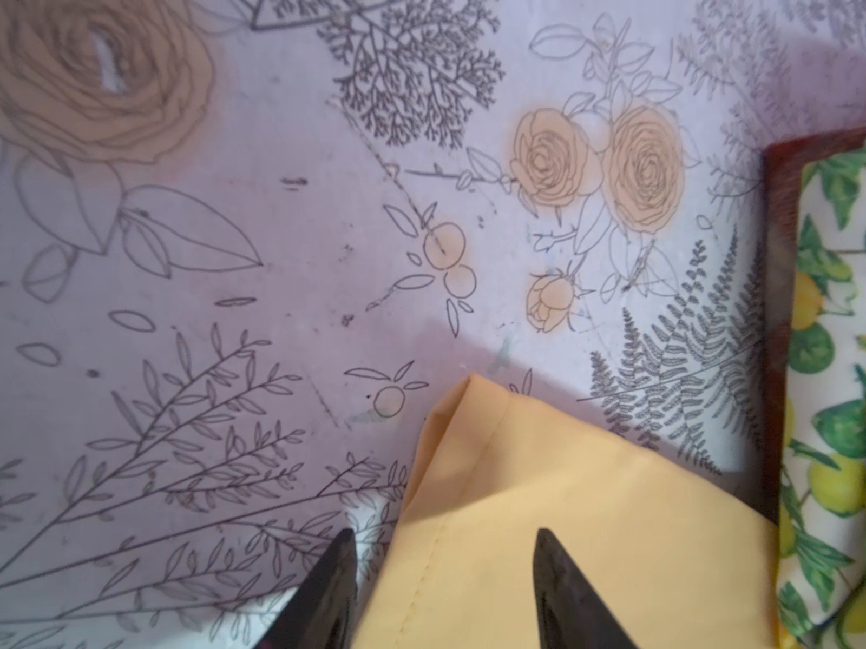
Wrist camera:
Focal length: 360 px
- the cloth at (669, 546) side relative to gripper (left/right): right
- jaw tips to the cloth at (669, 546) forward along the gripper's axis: 1.1 inches
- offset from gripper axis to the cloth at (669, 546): 3.3 inches to the right, 1.5 inches down
